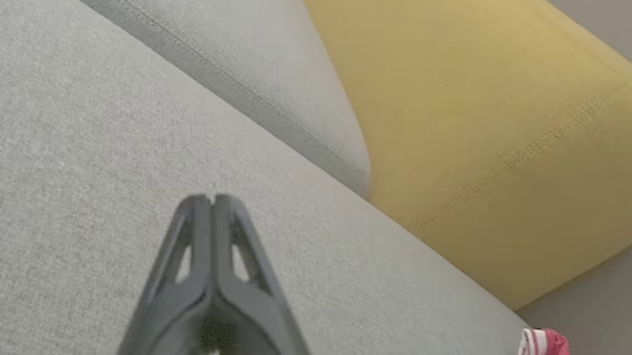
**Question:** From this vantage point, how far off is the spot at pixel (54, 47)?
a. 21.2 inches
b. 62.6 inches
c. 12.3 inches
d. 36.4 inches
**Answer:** c

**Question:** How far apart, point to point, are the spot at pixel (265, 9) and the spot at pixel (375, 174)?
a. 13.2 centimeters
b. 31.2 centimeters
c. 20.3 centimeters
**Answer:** b

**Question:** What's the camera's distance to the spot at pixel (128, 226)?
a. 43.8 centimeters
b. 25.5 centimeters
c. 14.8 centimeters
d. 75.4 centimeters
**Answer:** b

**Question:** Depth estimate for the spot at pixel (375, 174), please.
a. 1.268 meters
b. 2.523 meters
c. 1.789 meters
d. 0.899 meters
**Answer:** d

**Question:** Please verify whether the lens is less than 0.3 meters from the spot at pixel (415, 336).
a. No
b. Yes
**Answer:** a

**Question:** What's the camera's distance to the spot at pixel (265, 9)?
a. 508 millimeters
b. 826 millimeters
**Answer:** b

